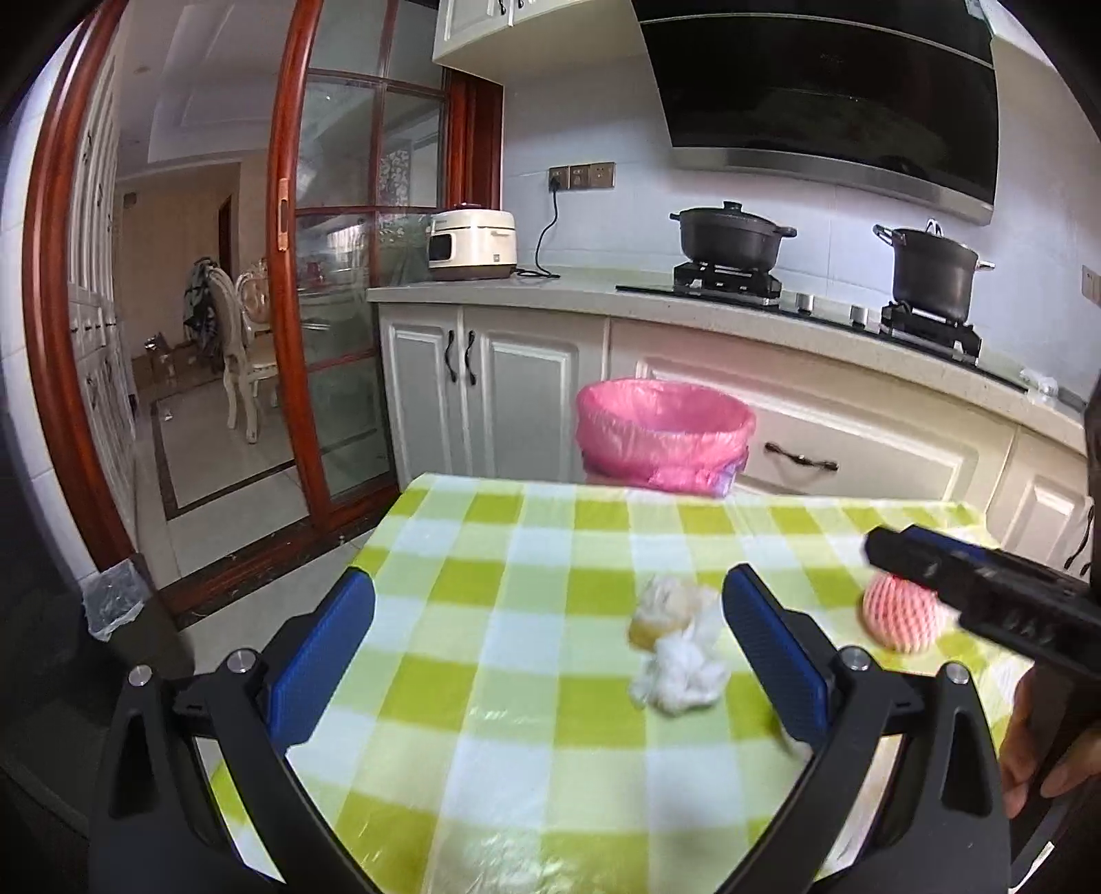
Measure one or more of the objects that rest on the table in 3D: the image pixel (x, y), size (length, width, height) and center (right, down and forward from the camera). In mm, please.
white crumpled plastic bag: [684, 672], [59, 49, 49], [84, 141, 230] mm

